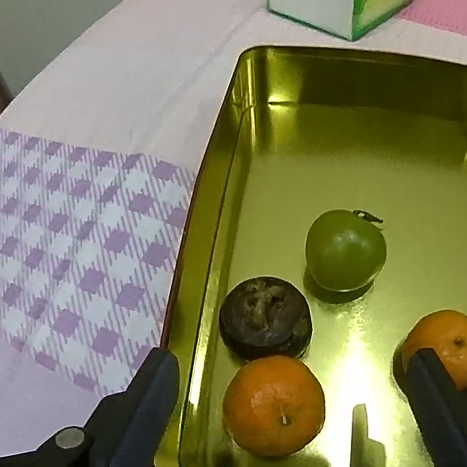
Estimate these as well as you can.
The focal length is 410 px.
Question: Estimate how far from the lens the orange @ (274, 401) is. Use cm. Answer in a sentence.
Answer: Along the camera's viewing axis, the orange @ (274, 401) is 14.0 cm out.

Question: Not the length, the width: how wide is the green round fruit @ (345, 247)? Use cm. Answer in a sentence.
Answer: Side to side, the width of the green round fruit @ (345, 247) is about 3.6 cm.

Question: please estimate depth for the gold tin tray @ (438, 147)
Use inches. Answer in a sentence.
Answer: Along the camera's viewing axis, the gold tin tray @ (438, 147) is 9.8 in out.

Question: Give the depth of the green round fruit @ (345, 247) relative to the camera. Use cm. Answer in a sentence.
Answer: Looking through the camera, the green round fruit @ (345, 247) is about 17.9 cm away.

